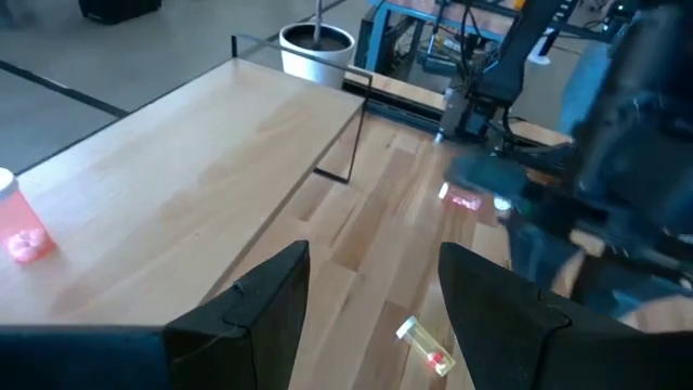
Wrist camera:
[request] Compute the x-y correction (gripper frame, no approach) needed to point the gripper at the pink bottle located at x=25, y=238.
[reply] 21.6 cm to the left, then 4.5 cm down
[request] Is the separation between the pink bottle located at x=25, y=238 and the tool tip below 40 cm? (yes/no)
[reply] yes
